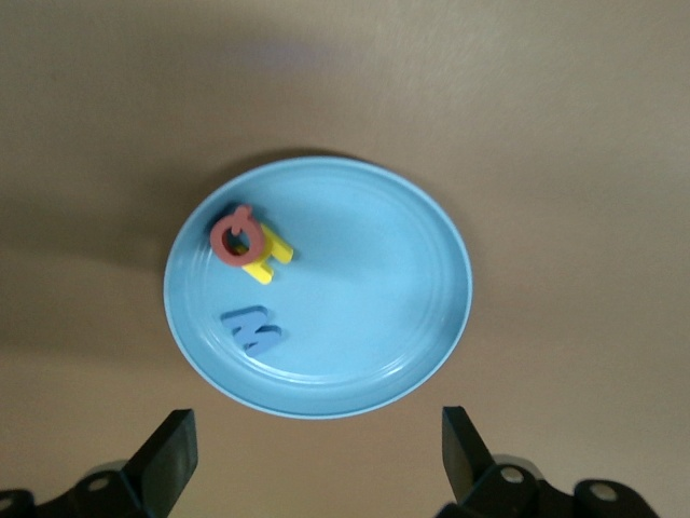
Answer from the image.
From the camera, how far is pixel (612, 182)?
271 millimetres
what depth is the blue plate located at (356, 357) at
315 millimetres
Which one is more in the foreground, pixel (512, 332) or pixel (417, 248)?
pixel (417, 248)
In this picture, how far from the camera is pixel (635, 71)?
241 millimetres
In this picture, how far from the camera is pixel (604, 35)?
231 millimetres
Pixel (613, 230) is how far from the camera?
287 millimetres
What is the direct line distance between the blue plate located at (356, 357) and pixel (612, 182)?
213 millimetres
